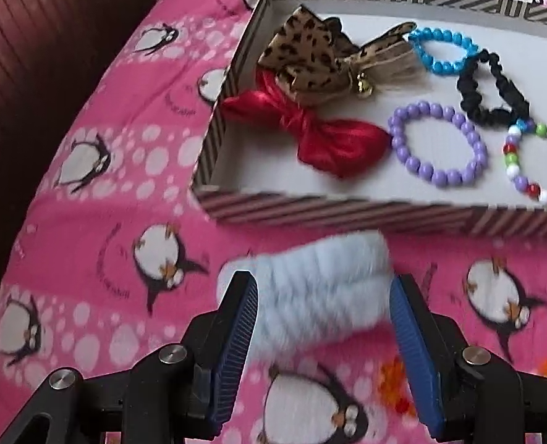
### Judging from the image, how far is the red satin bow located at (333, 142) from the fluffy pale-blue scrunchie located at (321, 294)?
approx. 101 mm

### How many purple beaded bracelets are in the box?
There is one purple beaded bracelet in the box.

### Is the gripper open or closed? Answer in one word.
Open

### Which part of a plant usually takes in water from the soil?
The roots

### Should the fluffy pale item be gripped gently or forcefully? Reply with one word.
Gently

